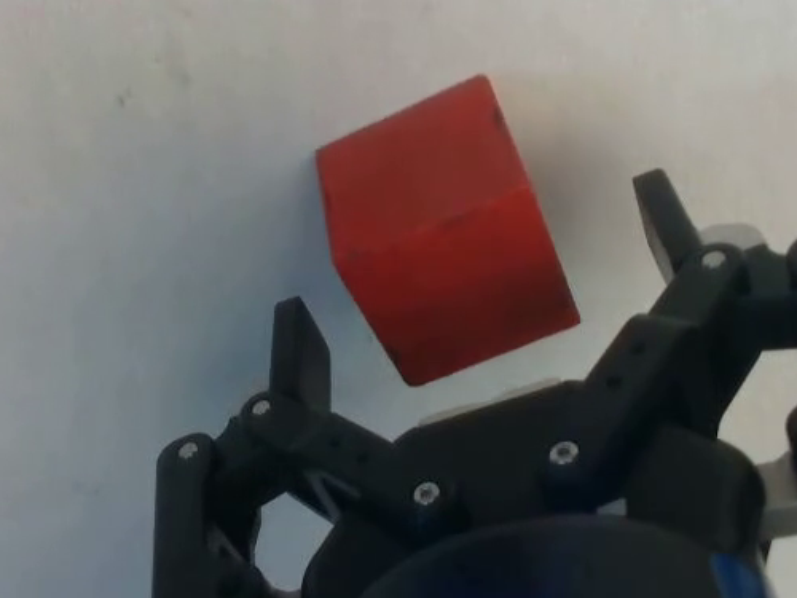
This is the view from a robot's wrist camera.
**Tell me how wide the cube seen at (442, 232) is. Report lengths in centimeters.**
4.8 cm or so.

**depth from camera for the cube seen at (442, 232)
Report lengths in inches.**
The cube seen at (442, 232) sits about 8.7 in away.

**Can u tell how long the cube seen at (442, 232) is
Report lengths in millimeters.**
It comes to about 68 mm.

